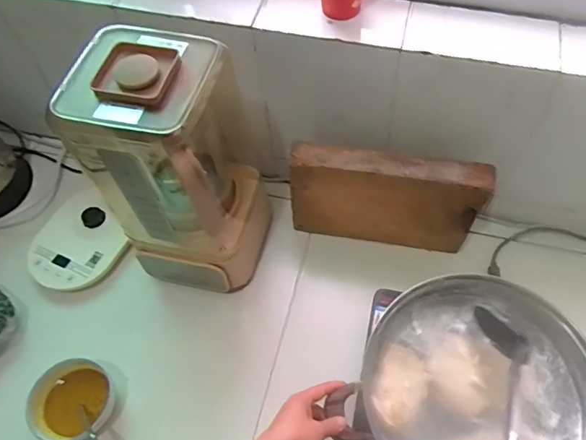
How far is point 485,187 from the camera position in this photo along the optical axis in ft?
2.142

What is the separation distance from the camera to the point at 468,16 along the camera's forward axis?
2.059ft

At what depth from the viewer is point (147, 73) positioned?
566 mm

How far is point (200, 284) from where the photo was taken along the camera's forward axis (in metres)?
0.792

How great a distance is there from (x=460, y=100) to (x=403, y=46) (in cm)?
11.6

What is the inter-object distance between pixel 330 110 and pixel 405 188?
179 mm

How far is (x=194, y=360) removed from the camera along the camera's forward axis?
0.779 meters

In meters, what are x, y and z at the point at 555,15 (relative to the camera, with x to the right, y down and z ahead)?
(0.374, -0.289, 0.648)

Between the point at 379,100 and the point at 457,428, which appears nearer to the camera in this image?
the point at 457,428

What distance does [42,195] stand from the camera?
3.032 ft

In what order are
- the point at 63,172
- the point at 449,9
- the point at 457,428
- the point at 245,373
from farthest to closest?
the point at 63,172 → the point at 245,373 → the point at 449,9 → the point at 457,428

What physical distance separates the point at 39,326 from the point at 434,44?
2.454 feet

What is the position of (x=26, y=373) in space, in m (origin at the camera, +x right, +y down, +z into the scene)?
(-0.419, 0.245, 0.762)

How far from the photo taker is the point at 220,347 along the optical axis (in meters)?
0.782

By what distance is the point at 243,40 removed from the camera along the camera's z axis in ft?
2.162

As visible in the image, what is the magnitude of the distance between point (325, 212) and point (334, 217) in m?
0.019

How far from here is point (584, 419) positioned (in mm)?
548

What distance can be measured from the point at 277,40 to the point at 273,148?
0.205m

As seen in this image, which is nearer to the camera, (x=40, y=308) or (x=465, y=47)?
(x=465, y=47)

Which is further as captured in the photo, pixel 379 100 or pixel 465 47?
pixel 379 100

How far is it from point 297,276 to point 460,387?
332 millimetres

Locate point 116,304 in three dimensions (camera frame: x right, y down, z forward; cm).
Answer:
(-30.1, 14.8, 82.6)

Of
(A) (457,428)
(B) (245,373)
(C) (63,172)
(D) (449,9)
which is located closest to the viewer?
(A) (457,428)
